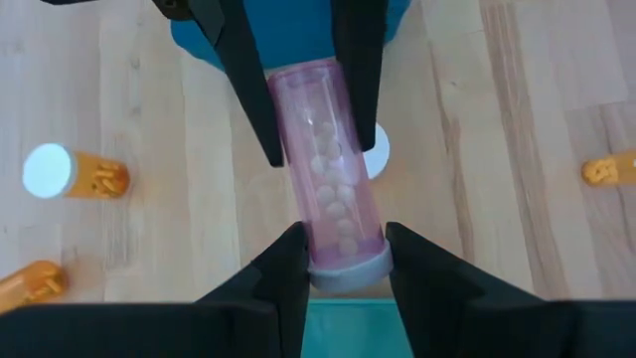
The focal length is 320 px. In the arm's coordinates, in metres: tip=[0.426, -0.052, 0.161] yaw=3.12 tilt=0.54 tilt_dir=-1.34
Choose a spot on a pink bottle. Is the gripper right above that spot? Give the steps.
Pink bottle: pixel (350, 249)
Where the gripper would land: (350, 237)
Offset right in the picture ~ 0.001 m
Offset up in the picture ~ -0.003 m
Picture right, in the arm's axes = (cos(yaw), sin(yaw)) = (cos(3.12), sin(3.12)) = (-1.000, 0.022)
Picture up, in the arm's axes = (-sin(yaw), cos(yaw)) = (-0.022, -1.000)
Move = offset right * picture right + offset up * picture up = 0.001 * (-1.000, 0.022) + (-0.003) * (-0.022, -1.000) = (-0.001, 0.003) m
Goal = tip + move = (0.426, -0.052) + (-0.001, 0.003) = (0.425, -0.049) m
Distance to move = sqrt((-0.001)**2 + 0.003**2) = 0.003 m
Lined up (within 0.02 m)? 0.003 < 0.02, so yes
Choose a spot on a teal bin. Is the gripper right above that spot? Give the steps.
Teal bin: pixel (354, 328)
Where the gripper would land: (350, 237)
Offset right in the picture ~ -0.009 m
Offset up in the picture ~ -0.072 m
Picture right, in the arm's axes = (cos(yaw), sin(yaw)) = (cos(3.12), sin(3.12)) = (-1.000, 0.022)
Picture up, in the arm's axes = (-sin(yaw), cos(yaw)) = (-0.022, -1.000)
Move = offset right * picture right + offset up * picture up = -0.009 * (-1.000, 0.022) + (-0.072) * (-0.022, -1.000) = (0.011, 0.072) m
Goal = tip + move = (0.426, -0.052) + (0.011, 0.072) = (0.437, 0.020) m
Distance to move = sqrt(0.011**2 + 0.072**2) = 0.073 m
Lined up (within 0.02 m)? 0.073 >= 0.02, so no
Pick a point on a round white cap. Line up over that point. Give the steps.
Round white cap: pixel (379, 158)
Where the gripper would land: (350, 237)
Offset right in the picture ~ 0.013 m
Offset up in the picture ~ 0.050 m
Picture right, in the arm's axes = (cos(yaw), sin(yaw)) = (cos(3.12), sin(3.12)) = (-1.000, 0.022)
Picture up, in the arm's axes = (-sin(yaw), cos(yaw)) = (-0.022, -1.000)
Move = offset right * picture right + offset up * picture up = 0.013 * (-1.000, 0.022) + 0.050 * (-0.022, -1.000) = (-0.014, -0.050) m
Goal = tip + move = (0.426, -0.052) + (-0.014, -0.050) = (0.412, -0.102) m
Distance to move = sqrt((-0.014)**2 + (-0.050)**2) = 0.052 m
Already lined up (within 0.02 m)? 0.052 >= 0.02, so no
